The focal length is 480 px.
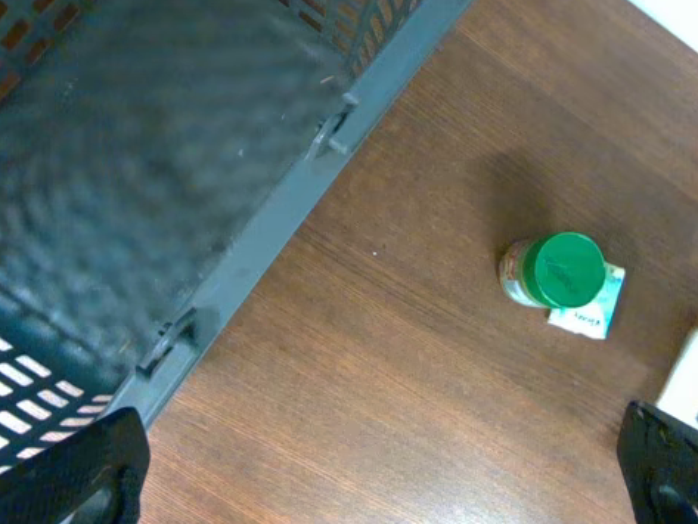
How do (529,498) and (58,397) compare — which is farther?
(529,498)

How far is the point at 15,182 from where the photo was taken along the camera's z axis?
0.445m

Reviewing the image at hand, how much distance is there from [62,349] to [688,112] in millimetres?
679

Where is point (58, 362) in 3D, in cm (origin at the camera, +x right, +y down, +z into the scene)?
(-25.4, 8.8, 43.8)

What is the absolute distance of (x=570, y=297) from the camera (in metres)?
0.394

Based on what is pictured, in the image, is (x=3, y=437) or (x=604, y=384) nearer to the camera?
(x=3, y=437)

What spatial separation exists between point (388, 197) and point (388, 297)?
9.9 centimetres

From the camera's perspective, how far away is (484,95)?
48.5 cm

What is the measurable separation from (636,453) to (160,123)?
0.466 metres

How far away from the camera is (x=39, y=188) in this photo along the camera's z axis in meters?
0.446

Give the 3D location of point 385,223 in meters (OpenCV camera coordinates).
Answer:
(0.037, -0.038, 0.470)

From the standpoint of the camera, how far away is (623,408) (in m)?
0.478

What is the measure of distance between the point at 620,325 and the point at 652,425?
1.531 feet

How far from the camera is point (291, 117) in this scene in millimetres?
465

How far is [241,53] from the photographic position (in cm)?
46.5

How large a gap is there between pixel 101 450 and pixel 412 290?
39.8cm

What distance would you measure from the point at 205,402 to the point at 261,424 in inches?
2.16

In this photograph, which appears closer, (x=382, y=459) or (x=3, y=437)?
(x=3, y=437)

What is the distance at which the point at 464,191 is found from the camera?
1.567ft

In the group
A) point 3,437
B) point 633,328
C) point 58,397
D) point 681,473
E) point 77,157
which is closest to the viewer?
point 681,473

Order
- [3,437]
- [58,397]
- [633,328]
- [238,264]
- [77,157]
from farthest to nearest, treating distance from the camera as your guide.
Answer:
1. [633,328]
2. [77,157]
3. [58,397]
4. [3,437]
5. [238,264]

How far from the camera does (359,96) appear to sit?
0.214m

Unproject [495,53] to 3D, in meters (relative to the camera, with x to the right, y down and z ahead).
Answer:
(0.153, -0.218, 0.489)
